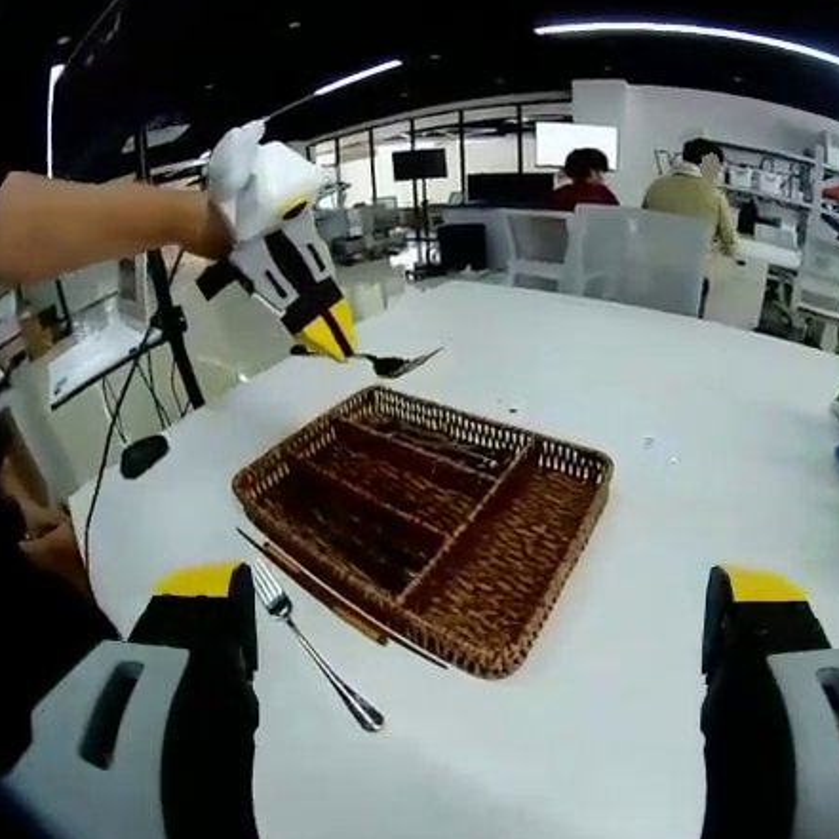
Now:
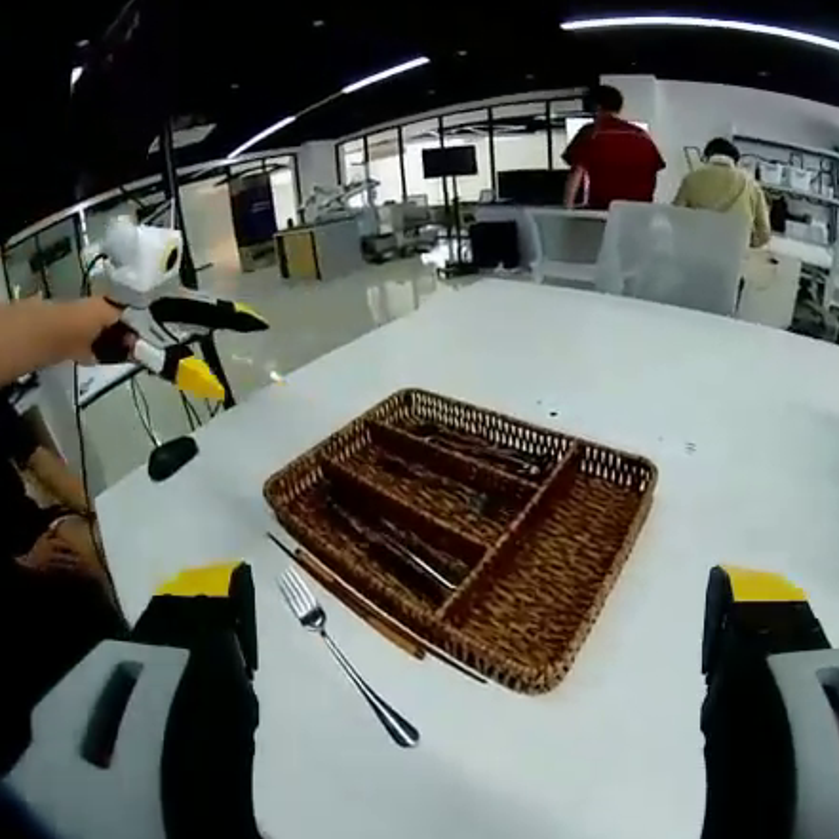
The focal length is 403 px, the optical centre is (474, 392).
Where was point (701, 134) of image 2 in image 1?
[671, 138]
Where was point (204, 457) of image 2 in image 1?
[175, 454]
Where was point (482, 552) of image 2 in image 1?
[441, 542]
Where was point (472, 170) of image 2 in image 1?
[442, 172]
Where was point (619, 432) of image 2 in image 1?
[577, 428]
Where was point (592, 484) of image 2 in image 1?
[550, 477]
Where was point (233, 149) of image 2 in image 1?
[205, 149]
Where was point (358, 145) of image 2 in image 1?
[329, 147]
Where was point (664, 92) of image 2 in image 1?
[636, 97]
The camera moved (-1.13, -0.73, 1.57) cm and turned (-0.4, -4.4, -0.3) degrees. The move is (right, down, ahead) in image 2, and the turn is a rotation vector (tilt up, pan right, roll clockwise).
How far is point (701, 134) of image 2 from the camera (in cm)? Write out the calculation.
Match in image 1: (671, 138)
Lens distortion: too large to triangulate
Depth by eye ≈ 351.1 cm
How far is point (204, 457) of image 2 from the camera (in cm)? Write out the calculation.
Match in image 1: (175, 454)
Lens distortion: too large to triangulate
Depth by eye ≈ 53.1 cm
